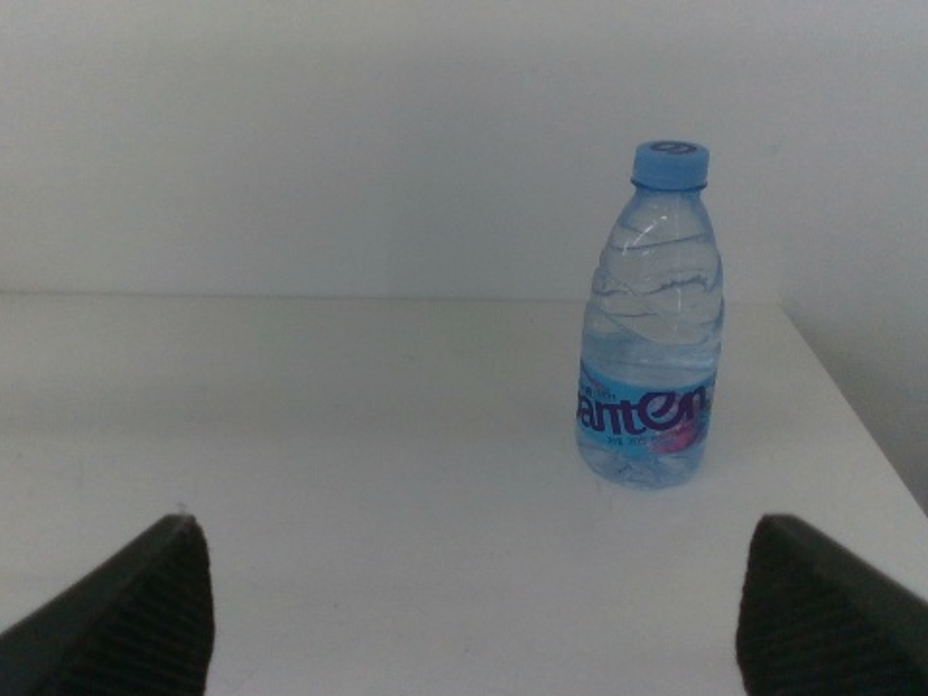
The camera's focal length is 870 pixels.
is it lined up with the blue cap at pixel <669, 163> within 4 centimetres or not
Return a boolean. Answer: False
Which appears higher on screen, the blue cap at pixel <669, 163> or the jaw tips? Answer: In the image, the blue cap at pixel <669, 163> appears higher than the jaw tips.
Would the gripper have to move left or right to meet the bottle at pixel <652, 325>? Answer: Confirmed: right.
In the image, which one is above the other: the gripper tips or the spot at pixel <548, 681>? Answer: The gripper tips appear above the spot at pixel <548, 681> in the image.
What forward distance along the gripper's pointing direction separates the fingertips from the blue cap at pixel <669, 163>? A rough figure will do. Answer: 28 centimetres from the fingertips.
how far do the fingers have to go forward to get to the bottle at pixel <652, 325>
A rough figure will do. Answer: 28 centimetres forward.
